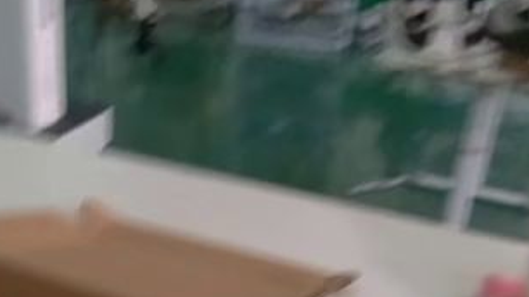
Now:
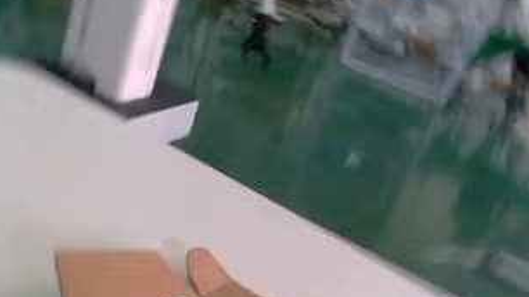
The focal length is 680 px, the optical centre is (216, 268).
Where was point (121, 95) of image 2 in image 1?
[37, 123]
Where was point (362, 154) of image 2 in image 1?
[285, 121]
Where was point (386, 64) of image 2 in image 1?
[281, 31]
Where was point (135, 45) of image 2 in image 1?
[34, 75]
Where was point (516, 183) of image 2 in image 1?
[427, 106]
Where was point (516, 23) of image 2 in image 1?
out of view
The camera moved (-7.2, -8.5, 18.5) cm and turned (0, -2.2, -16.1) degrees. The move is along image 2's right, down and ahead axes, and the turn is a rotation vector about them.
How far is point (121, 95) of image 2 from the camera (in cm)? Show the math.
Same point in image 1: (37, 123)
Lens distortion: small
Without the rotation = (37, 123) rotated by (0, 2.2, 16.1) degrees = (111, 84)
Parallax in y = 84 - 95 = -11 px
Pixels from centre = 84 - 268 = -184 px
Depth = (focal length * move down - pixels from centre * move ahead) / parallax = (680 * (-8.5) - (-184) * 18.5) / (-11) = (-5780 - (-3404)) / (-11) = -2376 / (-11) = 216.0 cm
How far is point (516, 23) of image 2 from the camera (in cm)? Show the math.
Same point in image 1: out of view, so can't triangulate
Depth by eye ≈ 535.9 cm
